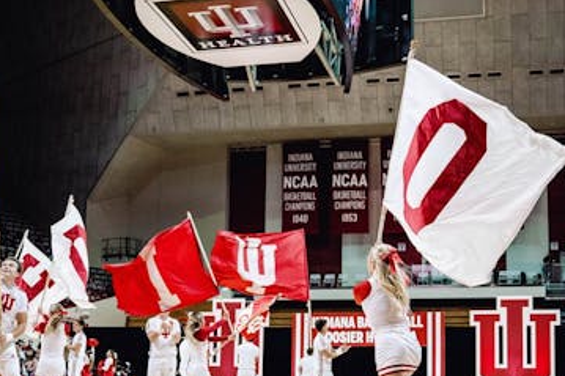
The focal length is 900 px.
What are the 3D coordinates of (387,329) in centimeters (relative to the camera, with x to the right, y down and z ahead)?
(86, 116, 729)

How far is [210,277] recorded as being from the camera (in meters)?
14.2

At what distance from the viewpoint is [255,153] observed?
34205mm

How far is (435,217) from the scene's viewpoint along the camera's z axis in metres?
7.65

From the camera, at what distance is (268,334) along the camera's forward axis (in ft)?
86.4

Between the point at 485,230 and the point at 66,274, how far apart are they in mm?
9562

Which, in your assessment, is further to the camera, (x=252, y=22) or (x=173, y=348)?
(x=173, y=348)

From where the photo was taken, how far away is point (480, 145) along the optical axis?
755cm

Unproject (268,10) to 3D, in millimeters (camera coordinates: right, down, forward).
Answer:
(-177, -2285, 11652)

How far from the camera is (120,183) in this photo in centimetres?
3454

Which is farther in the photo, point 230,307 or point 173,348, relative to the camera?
point 230,307

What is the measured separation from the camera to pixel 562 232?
30930mm

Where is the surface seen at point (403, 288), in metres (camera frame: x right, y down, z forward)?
(0.99, 0.82, 7.28)

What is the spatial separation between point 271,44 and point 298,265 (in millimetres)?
4172

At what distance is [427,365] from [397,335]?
1784cm

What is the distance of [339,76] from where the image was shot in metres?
15.1

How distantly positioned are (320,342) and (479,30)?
622 inches

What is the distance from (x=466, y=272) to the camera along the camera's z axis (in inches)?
288

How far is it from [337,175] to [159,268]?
18723 mm

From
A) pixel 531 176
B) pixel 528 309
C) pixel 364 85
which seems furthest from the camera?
pixel 364 85

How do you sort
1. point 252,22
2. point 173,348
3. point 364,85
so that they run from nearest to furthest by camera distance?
point 252,22
point 173,348
point 364,85

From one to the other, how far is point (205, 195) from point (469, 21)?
1203 cm

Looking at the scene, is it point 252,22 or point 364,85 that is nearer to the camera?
point 252,22
